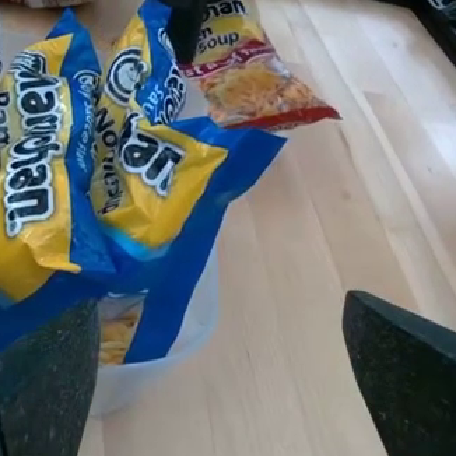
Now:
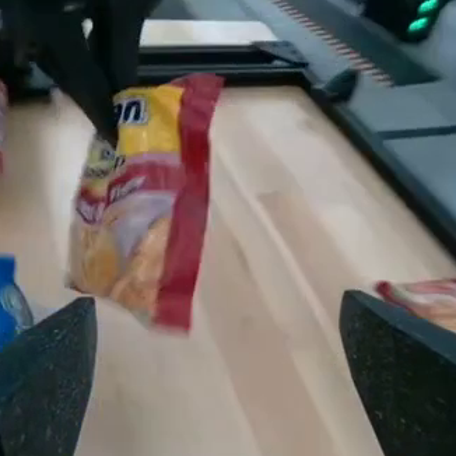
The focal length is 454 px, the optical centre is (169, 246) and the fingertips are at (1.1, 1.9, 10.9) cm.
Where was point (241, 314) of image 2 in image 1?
[342, 189]
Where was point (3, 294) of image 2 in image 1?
[160, 33]
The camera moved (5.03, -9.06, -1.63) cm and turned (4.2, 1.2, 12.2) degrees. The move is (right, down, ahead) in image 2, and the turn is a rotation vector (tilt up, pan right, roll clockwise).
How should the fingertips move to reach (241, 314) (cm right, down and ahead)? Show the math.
In image 1: (342, 189)
Lens distortion: small
With the camera's turn undone = (342, 189) rotated by (-4.2, -1.2, -12.2) degrees = (318, 189)
Shift in y = 189 - 314 = -125 px
Pixels from centre = 189 - 246 = -57 px
Depth = (focal length · move down - pixels from centre · move ahead) / shift = (454 · (-9.06) - (-57) · (-1.63)) / (-125) = (-4113.24 - 92.91) / (-125) = -4206.15 / (-125) = 33.6 cm
Right of the camera = (x - centre x) · depth / focal length = (241 - 169) · 33.6 / 454 = 5.3 cm
Down from the camera = (y - centre y) · depth / focal length = (314 - 246) · 33.6 / 454 = 5.0 cm
Offset = (right, down, depth) - fingertips = (5.3, 5.0, 33.6) - (1.1, 1.9, 10.9) = (4.2, 3.1, 22.7) cm
Would the fingertips close on that exact spot? no
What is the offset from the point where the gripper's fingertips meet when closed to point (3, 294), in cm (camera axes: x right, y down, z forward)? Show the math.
In image 1: (160, 33)
Lens distortion: small
With the camera's turn undone = (160, 33) rotated by (-4.2, -1.2, -12.2) degrees = (111, 79)
Shift in y = 79 - 294 = -215 px
Pixels from centre = 79 - 246 = -167 px
Depth = (focal length · move down - pixels from centre · move ahead) / shift = (454 · (-9.06) - (-167) · (-1.63)) / (-215) = (-4113.24 - 272.21) / (-215) = -4385.45 / (-215) = 20.4 cm
Right of the camera = (x - centre x) · depth / focal length = (3 - 169) · 20.4 / 454 = -7.5 cm
Down from the camera = (y - centre y) · depth / focal length = (294 - 246) · 20.4 / 454 = 2.2 cm
Offset = (right, down, depth) - fingertips = (-7.5, 2.2, 20.4) - (1.1, 1.9, 10.9) = (-8.6, 0.3, 9.5) cm
Would the fingertips close on that exact spot? no
